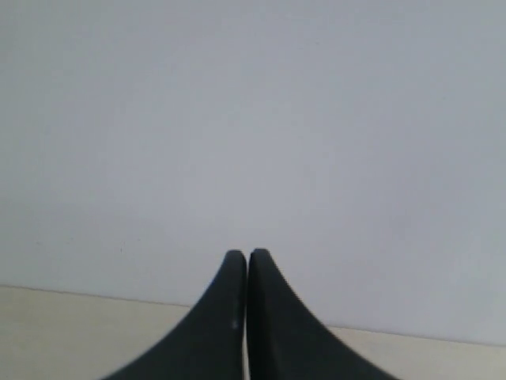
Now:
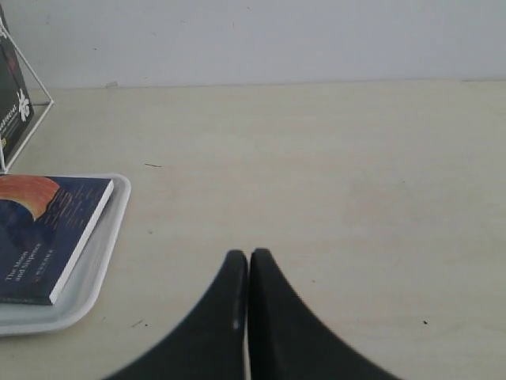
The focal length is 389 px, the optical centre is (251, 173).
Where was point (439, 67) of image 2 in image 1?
hidden
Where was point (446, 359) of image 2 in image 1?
out of view
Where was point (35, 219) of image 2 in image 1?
out of view
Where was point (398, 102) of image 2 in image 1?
hidden
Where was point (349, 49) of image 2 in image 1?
hidden
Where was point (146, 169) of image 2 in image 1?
out of view
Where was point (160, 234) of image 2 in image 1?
out of view
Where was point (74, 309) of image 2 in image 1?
out of view
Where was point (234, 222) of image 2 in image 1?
out of view
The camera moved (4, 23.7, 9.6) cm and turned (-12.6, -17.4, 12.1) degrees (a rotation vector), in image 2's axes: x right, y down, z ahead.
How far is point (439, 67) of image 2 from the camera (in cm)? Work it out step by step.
In image 1: hidden, so can't triangulate
Depth by eye ~ 65.7 cm
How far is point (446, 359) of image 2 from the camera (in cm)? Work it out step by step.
In image 1: out of view, so can't triangulate
Depth by eye ~ 27.3 cm
